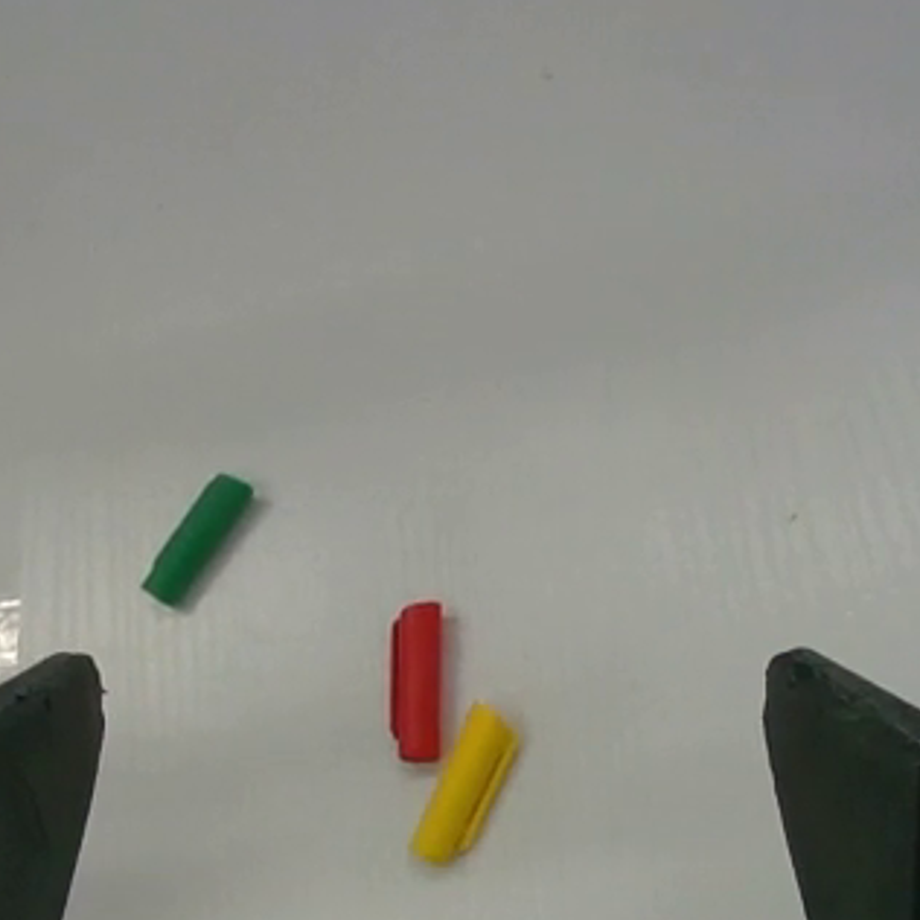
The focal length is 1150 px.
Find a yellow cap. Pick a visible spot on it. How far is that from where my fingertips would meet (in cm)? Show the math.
Where the fingertips would meet: at (429, 678), depth: about 15.0 cm
Yellow cap: at (449, 831), depth: about 28.9 cm
Ahead = object depth - fingertip depth = 28.9 - 15.0 = 13.9 cm
Right of the fingertips: about 0.4 cm
Down from the fingertips: about 5.4 cm
Total distance = sqrt(ahead^2 + right^2 + down^2) = sqrt(13.9^2 + 0.4^2 + 5.4^2) = 14.9 cm
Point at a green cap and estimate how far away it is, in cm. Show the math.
Location: (208, 525)
Edge pixels: (156, 598), (238, 481)
Apparent size = sqrt((238 - 156)^2 + (598 - 481)^2) = 143 px
Physical size: about 4.1 cm
Distance = focal length * physical size / apparent size = 1150 * 4.1 / 143 = 33.0 cm
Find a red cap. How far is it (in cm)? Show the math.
Location: (423, 621)
Edge pixels: (416, 604), (416, 761)
Apparent size = 761 - 604 = 157 px
Physical size: about 4.1 cm
Distance = focal length * physical size / apparent size = 1150 * 4.1 / 157 = 30.0 cm
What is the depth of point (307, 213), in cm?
36.6
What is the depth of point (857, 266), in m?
0.320
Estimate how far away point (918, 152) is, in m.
0.327
